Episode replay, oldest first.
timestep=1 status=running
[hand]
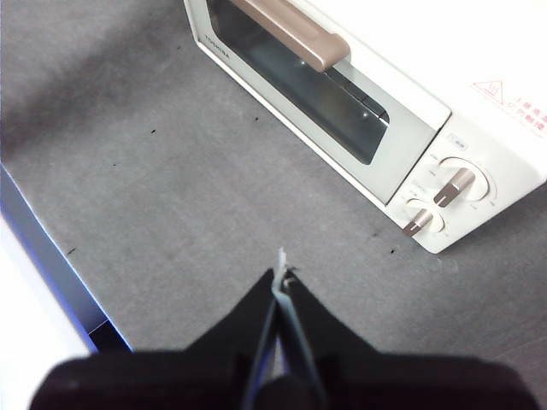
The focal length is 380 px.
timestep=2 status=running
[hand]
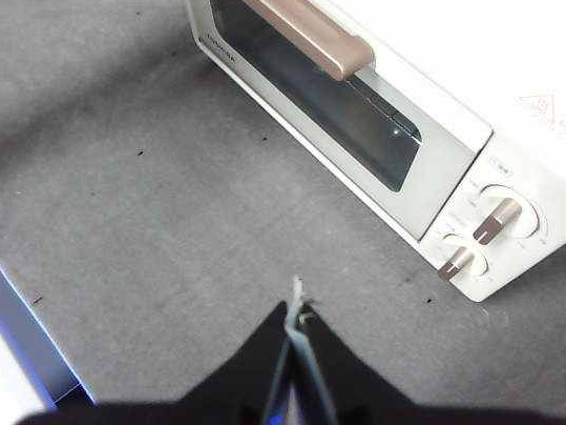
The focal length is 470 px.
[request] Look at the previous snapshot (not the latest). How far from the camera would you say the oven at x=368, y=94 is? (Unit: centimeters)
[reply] Relative to the camera, the oven at x=368, y=94 sits at a depth of 28.2 centimeters.
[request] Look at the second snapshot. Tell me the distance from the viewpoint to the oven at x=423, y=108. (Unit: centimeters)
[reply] Judging by eye, the oven at x=423, y=108 is 26.8 centimeters from the camera.
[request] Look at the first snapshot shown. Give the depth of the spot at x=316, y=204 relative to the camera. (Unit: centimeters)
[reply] The z-distance from the camera to the spot at x=316, y=204 is 42.0 centimeters.
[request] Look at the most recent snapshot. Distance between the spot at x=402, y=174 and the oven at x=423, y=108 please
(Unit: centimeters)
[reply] The estimated distance from the oven at x=423, y=108 to the spot at x=402, y=174 is 7.3 centimeters.
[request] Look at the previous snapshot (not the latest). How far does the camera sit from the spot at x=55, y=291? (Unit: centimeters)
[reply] The camera sees the spot at x=55, y=291 at a depth of 38.2 centimeters.
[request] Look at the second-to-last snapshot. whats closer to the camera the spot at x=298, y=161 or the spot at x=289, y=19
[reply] In the comparison between the spot at x=298, y=161 and the spot at x=289, y=19, the closer to the camera is the spot at x=289, y=19.
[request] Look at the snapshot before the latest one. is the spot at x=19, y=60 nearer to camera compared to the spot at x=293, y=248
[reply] No.
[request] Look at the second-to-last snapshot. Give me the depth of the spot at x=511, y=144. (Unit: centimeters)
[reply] The camera is separated from the spot at x=511, y=144 by 21.6 centimeters.
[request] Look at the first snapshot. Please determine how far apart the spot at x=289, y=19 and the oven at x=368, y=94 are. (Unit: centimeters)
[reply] The vector from the spot at x=289, y=19 to the oven at x=368, y=94 has a length of 7.7 centimeters.
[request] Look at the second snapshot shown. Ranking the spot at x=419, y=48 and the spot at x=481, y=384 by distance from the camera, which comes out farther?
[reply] Of the spot at x=419, y=48 and the spot at x=481, y=384, the camera is farther from the spot at x=481, y=384.
